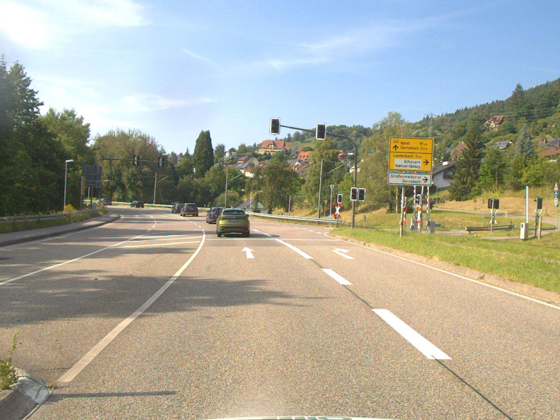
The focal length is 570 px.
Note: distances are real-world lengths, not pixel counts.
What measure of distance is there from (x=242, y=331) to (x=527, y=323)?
3.98 meters

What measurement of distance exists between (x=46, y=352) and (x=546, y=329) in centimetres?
612

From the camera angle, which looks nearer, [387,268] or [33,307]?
[33,307]

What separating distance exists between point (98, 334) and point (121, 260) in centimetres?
987

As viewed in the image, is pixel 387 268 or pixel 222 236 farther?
pixel 222 236

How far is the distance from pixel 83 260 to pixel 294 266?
6.02 meters

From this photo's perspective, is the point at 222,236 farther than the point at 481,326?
Yes

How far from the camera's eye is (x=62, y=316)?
25.8ft

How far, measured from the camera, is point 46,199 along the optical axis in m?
56.1

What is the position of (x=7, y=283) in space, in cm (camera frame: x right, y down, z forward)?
(-536, 138, 1111)

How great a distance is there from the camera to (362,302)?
925cm

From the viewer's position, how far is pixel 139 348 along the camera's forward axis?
6004 mm

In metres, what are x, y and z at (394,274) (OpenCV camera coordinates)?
(2.73, 1.46, 13.55)

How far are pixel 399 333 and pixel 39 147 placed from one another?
55.3 metres

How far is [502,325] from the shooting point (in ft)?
25.2

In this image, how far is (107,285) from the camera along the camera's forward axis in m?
11.0

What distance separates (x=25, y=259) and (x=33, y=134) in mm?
45829

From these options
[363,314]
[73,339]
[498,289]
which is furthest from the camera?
[498,289]

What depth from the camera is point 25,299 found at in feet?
30.4

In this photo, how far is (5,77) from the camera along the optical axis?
33.4 m

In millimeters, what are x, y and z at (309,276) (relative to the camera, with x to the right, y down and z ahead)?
(656, 1428, 12754)

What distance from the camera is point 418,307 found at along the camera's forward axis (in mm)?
9050

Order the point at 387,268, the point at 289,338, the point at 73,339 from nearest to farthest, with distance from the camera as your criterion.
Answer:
the point at 73,339, the point at 289,338, the point at 387,268
